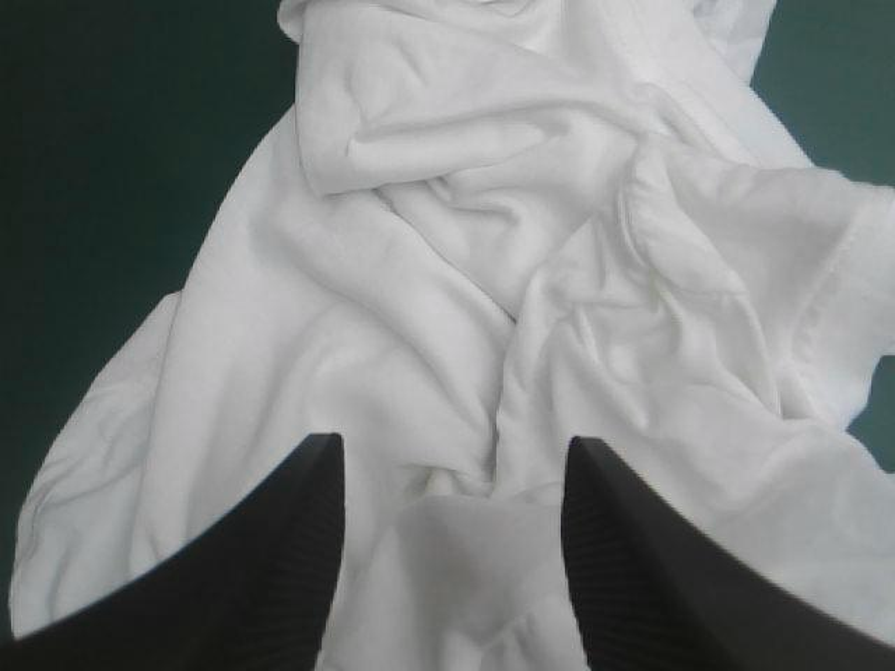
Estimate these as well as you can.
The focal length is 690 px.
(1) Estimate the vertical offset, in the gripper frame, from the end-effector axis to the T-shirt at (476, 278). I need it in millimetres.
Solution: up by 4 millimeters
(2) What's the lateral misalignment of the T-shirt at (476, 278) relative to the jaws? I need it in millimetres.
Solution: right by 8 millimeters
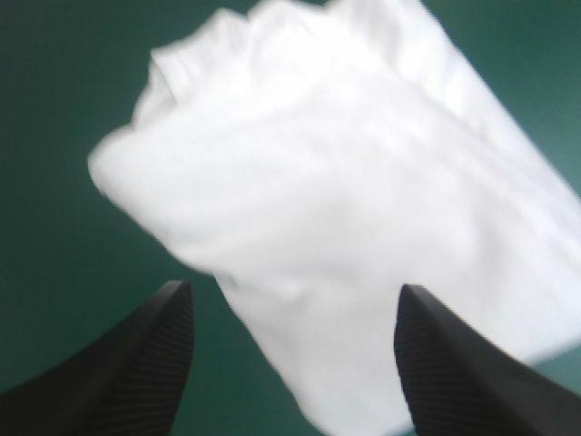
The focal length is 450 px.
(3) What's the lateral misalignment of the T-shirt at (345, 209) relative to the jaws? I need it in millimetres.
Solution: right by 30 millimeters
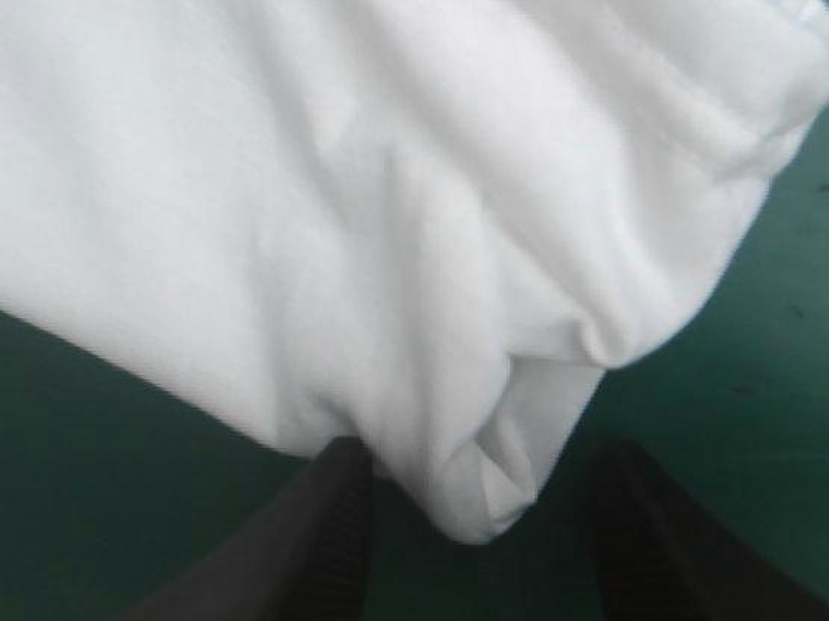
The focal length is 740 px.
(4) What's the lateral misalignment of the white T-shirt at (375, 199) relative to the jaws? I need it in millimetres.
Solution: left by 17 millimeters
